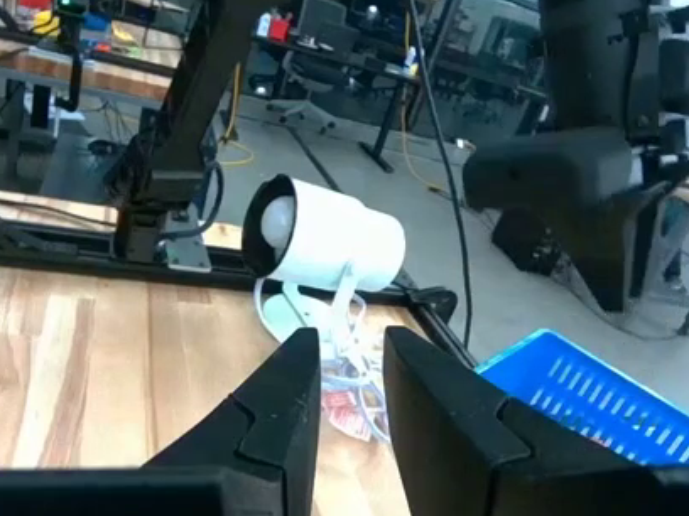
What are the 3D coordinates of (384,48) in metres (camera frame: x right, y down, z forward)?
(0.321, -1.739, 4.598)

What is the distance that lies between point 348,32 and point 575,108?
4521mm

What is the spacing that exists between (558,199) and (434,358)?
0.172 metres

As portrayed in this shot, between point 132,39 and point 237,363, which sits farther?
point 132,39

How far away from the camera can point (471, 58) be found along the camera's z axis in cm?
481.3

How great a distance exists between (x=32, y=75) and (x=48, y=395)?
4.418 ft

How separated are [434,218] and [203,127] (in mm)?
3613

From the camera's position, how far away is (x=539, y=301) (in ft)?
10.782

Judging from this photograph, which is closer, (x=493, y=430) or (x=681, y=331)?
(x=493, y=430)

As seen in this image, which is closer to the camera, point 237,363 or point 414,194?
point 237,363

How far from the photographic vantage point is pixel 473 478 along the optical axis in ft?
0.220

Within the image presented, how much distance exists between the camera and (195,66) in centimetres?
48.8

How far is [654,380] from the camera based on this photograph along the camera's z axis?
111.13 inches

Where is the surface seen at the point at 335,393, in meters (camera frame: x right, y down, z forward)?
(-0.009, 0.119, 0.482)

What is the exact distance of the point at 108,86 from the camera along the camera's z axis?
4.625 ft

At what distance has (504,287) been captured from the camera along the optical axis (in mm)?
3311

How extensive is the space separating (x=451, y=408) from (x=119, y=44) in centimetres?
187.0

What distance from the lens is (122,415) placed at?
441 millimetres

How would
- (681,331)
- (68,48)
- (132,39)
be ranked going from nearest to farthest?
(68,48), (132,39), (681,331)

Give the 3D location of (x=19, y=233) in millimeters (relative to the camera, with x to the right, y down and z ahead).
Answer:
(-348, -26, 568)

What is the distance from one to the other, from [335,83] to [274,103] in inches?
22.12

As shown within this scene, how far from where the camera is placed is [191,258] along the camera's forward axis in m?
0.659

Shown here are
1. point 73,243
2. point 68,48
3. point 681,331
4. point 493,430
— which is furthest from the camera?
point 681,331
